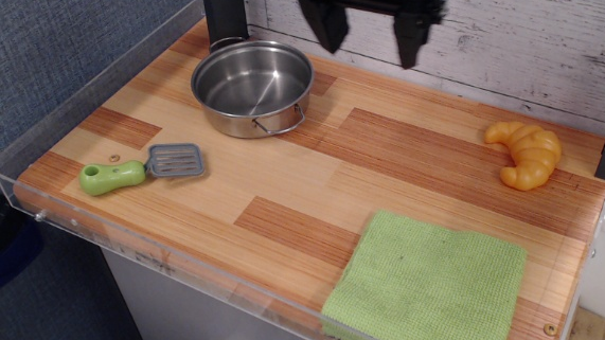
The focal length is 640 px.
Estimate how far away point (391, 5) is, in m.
0.376
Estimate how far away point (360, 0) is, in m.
0.384
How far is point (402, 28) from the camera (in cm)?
37.3
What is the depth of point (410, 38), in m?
0.378
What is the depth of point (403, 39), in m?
0.382
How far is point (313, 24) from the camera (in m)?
0.410
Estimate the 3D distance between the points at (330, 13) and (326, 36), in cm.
1.5
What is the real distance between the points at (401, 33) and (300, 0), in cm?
6.6
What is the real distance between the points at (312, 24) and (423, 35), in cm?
7.1
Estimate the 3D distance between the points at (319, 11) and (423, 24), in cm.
6.5
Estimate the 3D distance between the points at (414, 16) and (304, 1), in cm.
7.2
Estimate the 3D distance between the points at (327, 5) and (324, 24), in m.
0.012
